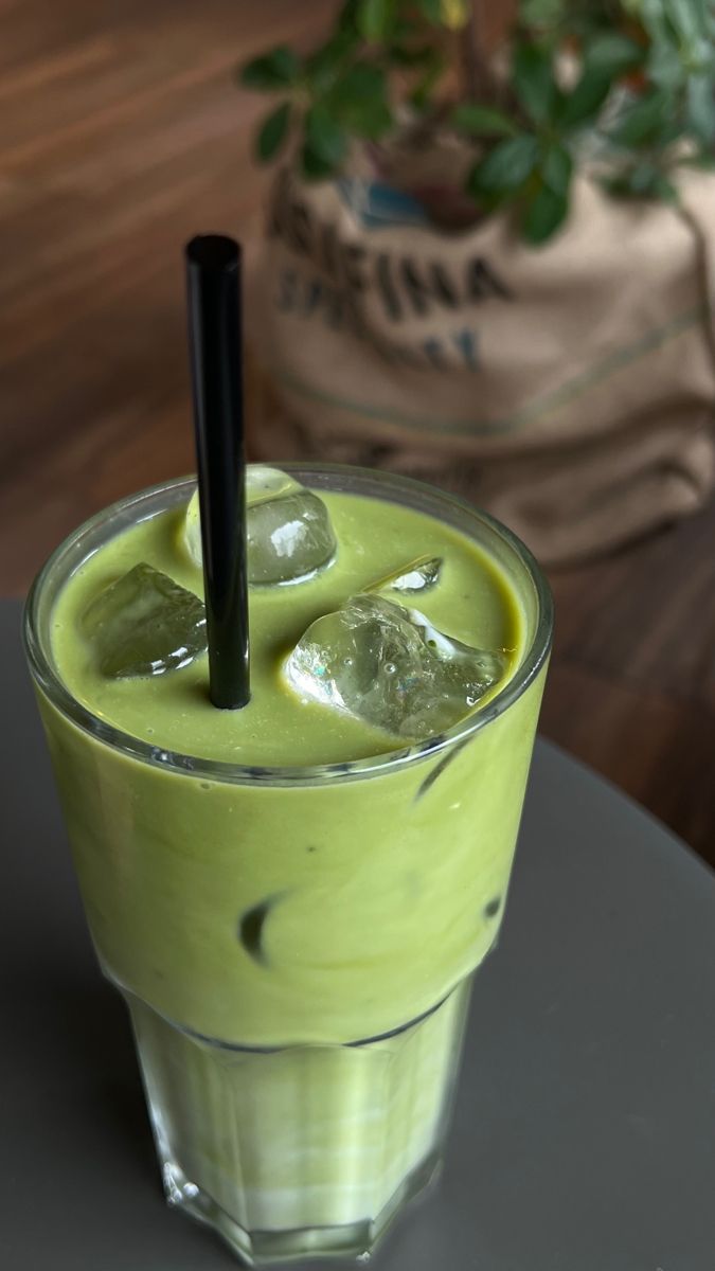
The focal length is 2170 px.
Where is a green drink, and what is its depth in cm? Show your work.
Pixel: (296, 841)
Edge pixels: (283, 1254), (308, 472)
Span in the image = sqrt((308 - 283)**2 + (1254 - 472)**2) = 782 px
Actual span ~ 14.4 cm
Distance = focal length * actual span / span in the image = 2170 * 14.4 / 782 = 40.0 cm
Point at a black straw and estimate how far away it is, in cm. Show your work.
Pixel: (220, 459)
Edge pixels: (213, 234), (232, 706)
Span in the image = sqrt((232 - 213)**2 + (706 - 234)**2) = 472 px
Actual span ~ 7.6 cm
Distance = focal length * actual span / span in the image = 2170 * 7.6 / 472 = 34.9 cm
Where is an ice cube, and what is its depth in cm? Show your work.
Pixel: (391, 667)
Edge pixels: (295, 649), (490, 687)
Span in the image = sqrt((490 - 295)**2 + (687 - 649)**2) = 199 px
Actual span ~ 3.6 cm
Distance = focal length * actual span / span in the image = 2170 * 3.6 / 199 = 39.3 cm
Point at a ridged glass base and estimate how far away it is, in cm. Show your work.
Pixel: (301, 1131)
Edge pixels: (156, 1142), (445, 1119)
Span in the image = sqrt((445 - 156)**2 + (1142 - 1119)**2) = 290 px
Actual span ~ 6.1 cm
Distance = focal length * actual span / span in the image = 2170 * 6.1 / 290 = 45.6 cm
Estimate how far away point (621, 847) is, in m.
0.514
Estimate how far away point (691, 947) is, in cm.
49.0
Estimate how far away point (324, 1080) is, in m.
0.435
